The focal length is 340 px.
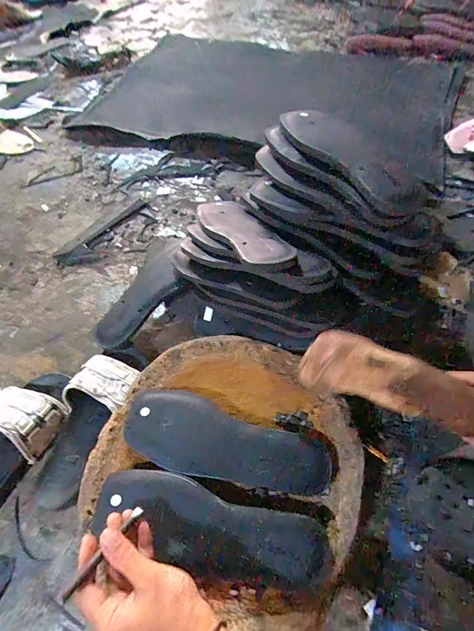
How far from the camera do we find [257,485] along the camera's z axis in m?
0.42

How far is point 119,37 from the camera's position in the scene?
1219 millimetres

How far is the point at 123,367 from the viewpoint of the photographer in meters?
0.54

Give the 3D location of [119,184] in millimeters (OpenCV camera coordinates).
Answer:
(-301, -336, 870)

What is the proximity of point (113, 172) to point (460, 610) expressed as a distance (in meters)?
1.05

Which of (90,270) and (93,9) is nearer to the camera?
(90,270)

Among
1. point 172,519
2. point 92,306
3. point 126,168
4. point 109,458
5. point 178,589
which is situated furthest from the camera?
point 126,168

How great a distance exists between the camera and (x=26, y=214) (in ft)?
2.69

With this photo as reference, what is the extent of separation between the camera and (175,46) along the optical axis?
1267 millimetres

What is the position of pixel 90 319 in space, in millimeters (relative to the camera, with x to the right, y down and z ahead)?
(-283, 7, 653)

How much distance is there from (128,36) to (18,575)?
1.57 meters

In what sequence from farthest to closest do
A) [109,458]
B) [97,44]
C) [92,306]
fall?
1. [97,44]
2. [92,306]
3. [109,458]

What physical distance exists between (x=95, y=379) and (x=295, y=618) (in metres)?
0.38

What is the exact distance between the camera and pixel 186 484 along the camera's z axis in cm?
40.6

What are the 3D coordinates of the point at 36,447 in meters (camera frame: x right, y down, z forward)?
(-0.289, 0.191, 0.488)

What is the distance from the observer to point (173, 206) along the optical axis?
0.83 metres

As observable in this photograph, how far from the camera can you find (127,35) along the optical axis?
1.24 metres

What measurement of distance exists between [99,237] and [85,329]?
0.25 meters

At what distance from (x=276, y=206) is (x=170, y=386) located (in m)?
0.30

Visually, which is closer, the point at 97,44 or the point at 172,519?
the point at 172,519

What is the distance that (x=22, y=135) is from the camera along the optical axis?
967 millimetres

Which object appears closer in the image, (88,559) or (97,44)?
(88,559)

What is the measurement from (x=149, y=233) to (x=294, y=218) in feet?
1.35
